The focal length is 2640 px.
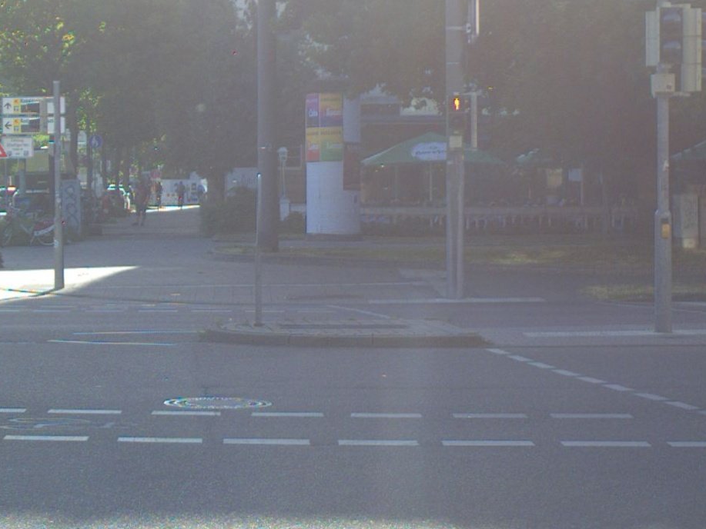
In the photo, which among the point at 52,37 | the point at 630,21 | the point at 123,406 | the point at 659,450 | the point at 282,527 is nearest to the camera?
the point at 282,527

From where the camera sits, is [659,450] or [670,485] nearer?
[670,485]

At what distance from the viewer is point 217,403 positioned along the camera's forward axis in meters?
19.2

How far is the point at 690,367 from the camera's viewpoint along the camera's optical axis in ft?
72.9

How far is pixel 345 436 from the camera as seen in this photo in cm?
1693

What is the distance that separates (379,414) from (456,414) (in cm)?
57

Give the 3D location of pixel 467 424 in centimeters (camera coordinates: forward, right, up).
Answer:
(1789, 77, -107)

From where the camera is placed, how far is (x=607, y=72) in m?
44.6

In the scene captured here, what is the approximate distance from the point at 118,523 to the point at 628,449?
190 inches

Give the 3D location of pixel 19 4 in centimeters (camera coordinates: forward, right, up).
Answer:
(7581, -962, 748)

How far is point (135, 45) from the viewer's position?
7562cm

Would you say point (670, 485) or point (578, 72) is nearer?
point (670, 485)

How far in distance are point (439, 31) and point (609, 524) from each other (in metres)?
32.9

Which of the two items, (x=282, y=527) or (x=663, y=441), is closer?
(x=282, y=527)

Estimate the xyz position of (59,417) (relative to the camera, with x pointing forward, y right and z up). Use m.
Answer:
(17.86, -1.99, -1.03)

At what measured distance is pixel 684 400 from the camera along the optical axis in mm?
19545

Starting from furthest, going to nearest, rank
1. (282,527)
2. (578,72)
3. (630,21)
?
(578,72)
(630,21)
(282,527)

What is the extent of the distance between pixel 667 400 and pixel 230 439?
4.26 m

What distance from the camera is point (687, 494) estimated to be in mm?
14249

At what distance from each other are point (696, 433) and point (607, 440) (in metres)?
0.76

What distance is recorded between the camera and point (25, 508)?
12980mm

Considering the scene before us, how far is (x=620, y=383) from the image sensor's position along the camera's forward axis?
2094 centimetres

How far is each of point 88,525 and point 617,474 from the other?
3.80m
